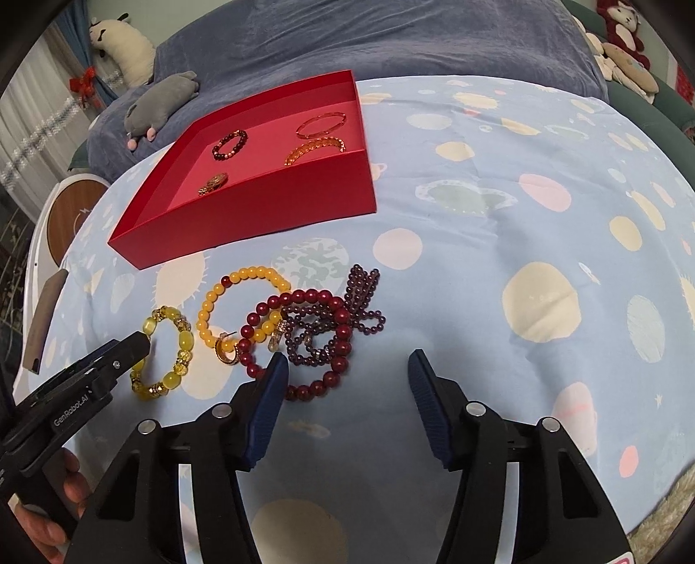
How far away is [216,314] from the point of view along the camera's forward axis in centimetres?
16.2

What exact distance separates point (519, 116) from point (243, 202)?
319mm

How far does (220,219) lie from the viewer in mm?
169

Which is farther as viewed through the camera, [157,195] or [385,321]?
[157,195]

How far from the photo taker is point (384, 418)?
112mm

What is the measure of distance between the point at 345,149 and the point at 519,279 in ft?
0.61

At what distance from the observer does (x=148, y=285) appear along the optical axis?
0.646ft

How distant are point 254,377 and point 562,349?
155 millimetres

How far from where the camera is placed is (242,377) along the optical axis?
13.7cm

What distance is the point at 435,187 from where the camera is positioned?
0.584 ft

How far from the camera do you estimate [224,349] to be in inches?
5.73

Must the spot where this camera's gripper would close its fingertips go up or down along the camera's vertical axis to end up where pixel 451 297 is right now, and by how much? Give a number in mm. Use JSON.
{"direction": "up", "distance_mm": 34}

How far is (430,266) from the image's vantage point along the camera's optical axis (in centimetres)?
14.6

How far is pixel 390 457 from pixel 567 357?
0.305ft

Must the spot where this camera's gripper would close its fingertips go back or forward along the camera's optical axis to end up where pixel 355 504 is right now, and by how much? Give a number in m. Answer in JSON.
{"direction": "back", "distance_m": 0.036}

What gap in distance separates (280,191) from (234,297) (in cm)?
7.4

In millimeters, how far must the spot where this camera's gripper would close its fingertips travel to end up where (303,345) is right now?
28

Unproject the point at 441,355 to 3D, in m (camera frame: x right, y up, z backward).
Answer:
(0.044, -0.030, -0.119)

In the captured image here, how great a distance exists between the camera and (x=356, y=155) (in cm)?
13.5

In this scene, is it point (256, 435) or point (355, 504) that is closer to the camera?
point (256, 435)

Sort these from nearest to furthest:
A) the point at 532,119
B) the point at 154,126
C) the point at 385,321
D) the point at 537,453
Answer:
the point at 537,453 → the point at 385,321 → the point at 532,119 → the point at 154,126

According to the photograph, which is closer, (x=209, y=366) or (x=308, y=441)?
(x=308, y=441)

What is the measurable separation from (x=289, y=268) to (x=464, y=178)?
0.473ft

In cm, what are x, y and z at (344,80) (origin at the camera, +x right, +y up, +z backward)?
(-0.6, 27.2, -26.7)

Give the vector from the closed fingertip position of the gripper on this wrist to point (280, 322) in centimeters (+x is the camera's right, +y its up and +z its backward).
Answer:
(-3.7, 2.0, -1.0)

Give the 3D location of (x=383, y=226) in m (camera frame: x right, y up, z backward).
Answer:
(0.022, 0.042, -0.168)

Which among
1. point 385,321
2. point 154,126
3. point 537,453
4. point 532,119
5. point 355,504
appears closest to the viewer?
point 537,453
